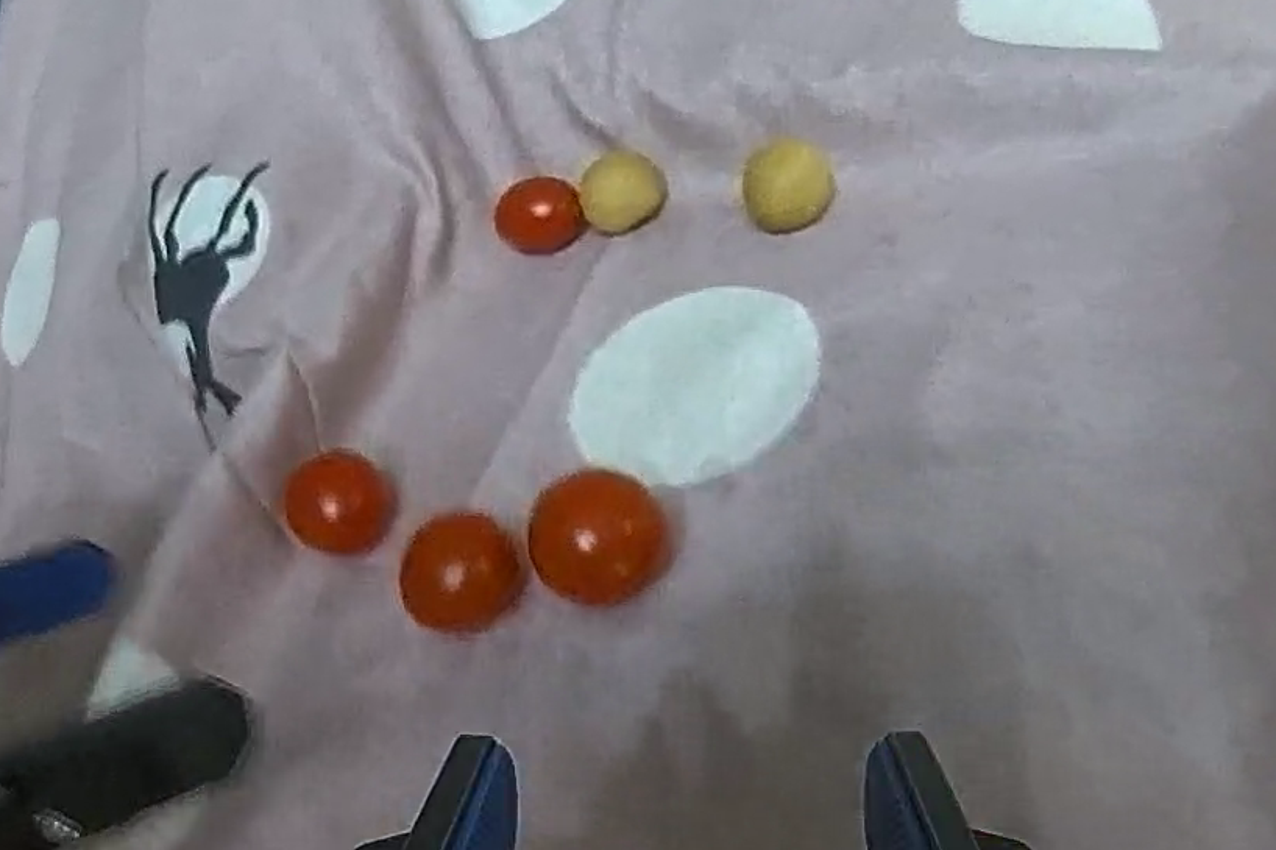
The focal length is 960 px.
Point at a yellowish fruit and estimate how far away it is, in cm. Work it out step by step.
Position in the image: (785, 183)
Edges: (743, 199), (832, 169)
Size in the image = sqrt((832 - 743)**2 + (199 - 169)**2) = 94 px
True size ~ 2.8 cm
Depth = focal length * true size / size in the image = 960 * 2.8 / 94 = 28.6 cm
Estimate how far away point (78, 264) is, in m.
0.339
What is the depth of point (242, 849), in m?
0.172
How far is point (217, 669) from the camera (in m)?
0.223
